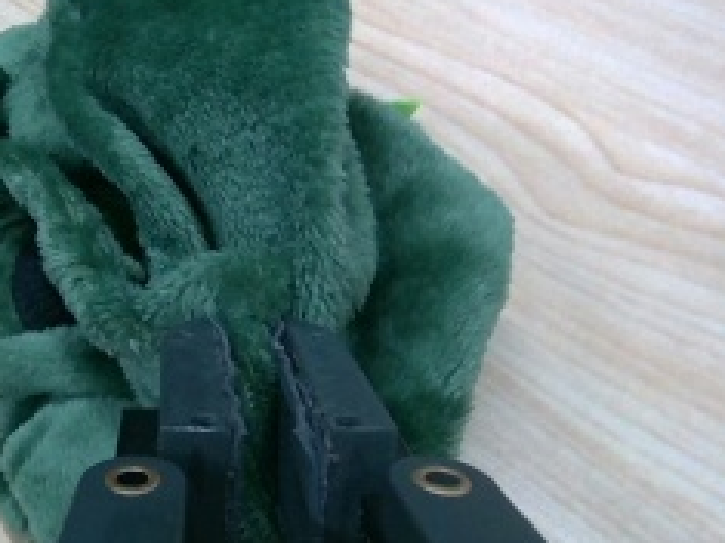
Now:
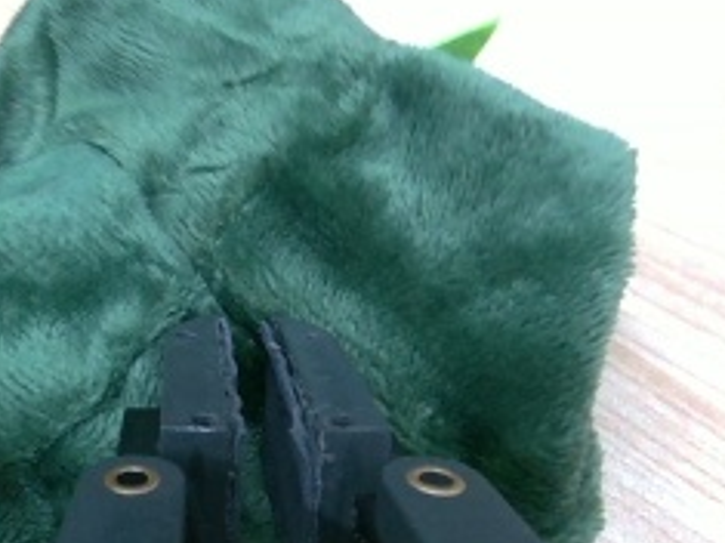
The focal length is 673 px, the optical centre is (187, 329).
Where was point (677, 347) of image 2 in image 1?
[558, 379]
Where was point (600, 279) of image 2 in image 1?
[470, 322]
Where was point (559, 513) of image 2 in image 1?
hidden
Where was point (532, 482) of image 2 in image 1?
hidden
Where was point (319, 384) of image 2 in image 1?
on the gripper
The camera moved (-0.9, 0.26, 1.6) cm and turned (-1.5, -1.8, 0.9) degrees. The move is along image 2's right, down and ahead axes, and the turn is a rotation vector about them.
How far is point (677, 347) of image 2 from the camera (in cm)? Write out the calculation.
Same point in image 1: (558, 379)
Lens distortion: small
With the camera's turn undone = (558, 379) rotated by (1.5, 1.8, -0.9) degrees = (586, 356)
Parallax in x = 586 - 677 = -91 px
Pixels from centre = 586 - 187 = 399 px
Depth = (focal length * move right - pixels from centre * move ahead) / parallax = (673 * (-0.9) - 399 * 1.6) / (-91) = (-605.7 - 638.4) / (-91) = -1244.1 / (-91) = 13.7 cm
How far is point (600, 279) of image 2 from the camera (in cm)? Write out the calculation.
Same point in image 1: (470, 322)
Lens distortion: small
With the camera's turn undone = (470, 322) rotated by (1.5, 1.8, -0.9) degrees = (495, 299)
Parallax in x = 495 - 600 = -105 px
Pixels from centre = 495 - 187 = 308 px
Depth = (focal length * move right - pixels from centre * move ahead) / parallax = (673 * (-0.9) - 308 * 1.6) / (-105) = (-605.7 - 492.8) / (-105) = -1098.5 / (-105) = 10.5 cm
